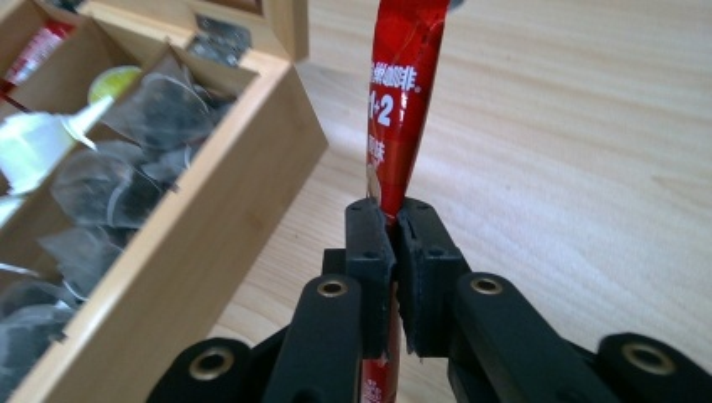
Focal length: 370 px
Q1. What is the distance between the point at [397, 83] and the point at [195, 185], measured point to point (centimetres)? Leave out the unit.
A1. 10.8

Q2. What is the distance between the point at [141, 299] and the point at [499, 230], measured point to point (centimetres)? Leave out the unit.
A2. 17.6

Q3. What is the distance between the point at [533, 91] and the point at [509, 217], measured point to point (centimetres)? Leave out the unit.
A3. 8.9

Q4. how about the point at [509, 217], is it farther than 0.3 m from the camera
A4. nope

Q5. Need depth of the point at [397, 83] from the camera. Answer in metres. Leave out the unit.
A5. 0.086

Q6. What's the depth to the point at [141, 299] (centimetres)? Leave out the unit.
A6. 15.2

